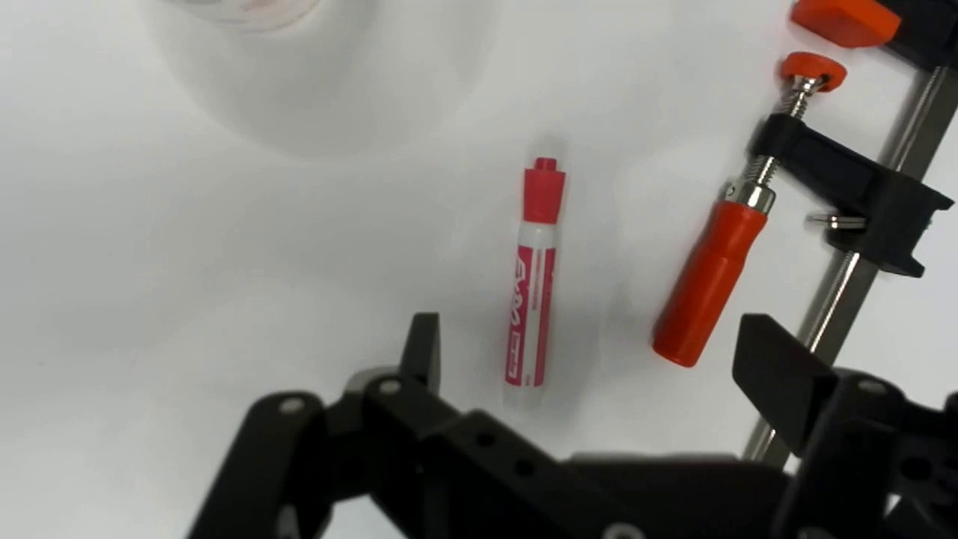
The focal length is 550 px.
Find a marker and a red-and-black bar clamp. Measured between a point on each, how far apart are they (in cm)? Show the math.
Marker: pixel (543, 184), depth ~ 24.3 cm
Red-and-black bar clamp: pixel (886, 204), depth ~ 26.7 cm
Offset in the image plane ~ 16.9 cm
Depth offset = 26.7 - 24.3 = 2.4 cm
Straight-line distance = sqrt(offset in the image plane**2 + depth offset**2) = sqrt(16.9**2 + 2.4**2) = 17.1 cm
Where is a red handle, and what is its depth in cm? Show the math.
Pixel: (716, 263)
Edges: (669, 358), (745, 205)
Size in pixels = sqrt((745 - 669)**2 + (358 - 205)**2) = 171 px
Actual size ~ 8.1 cm
Distance = focal length * actual size / size in pixels = 550 * 8.1 / 171 = 26.1 cm
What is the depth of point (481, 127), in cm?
24.4
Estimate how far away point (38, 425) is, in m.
0.236
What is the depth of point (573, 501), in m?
0.075
